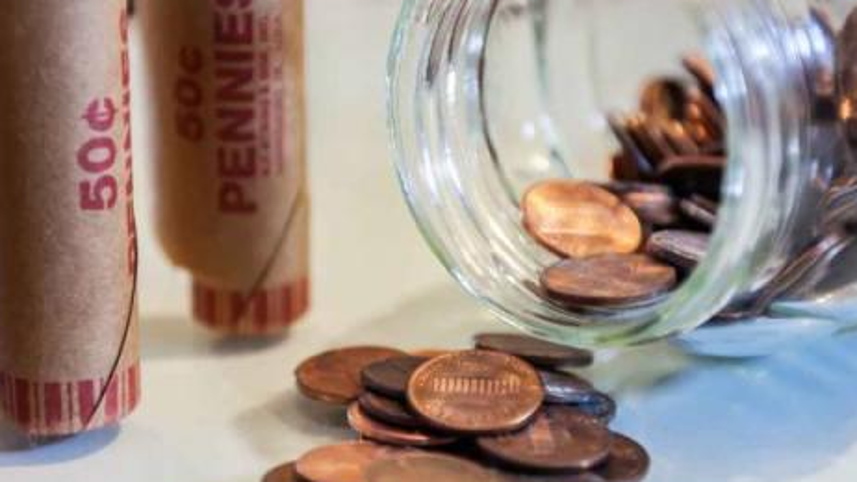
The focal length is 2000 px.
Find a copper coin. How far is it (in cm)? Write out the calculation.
Pixel: (475, 392)
Endpoints: (407, 392), (542, 392)
Span in pixels = 542 - 407 = 135 px
Real span ≈ 1.8 cm
Distance from the camera = focal length × real span / span in pixels = 2000 × 1.8 / 135 = 26.7 cm
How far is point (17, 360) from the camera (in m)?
0.269
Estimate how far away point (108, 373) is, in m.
0.272
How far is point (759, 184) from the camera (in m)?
0.258
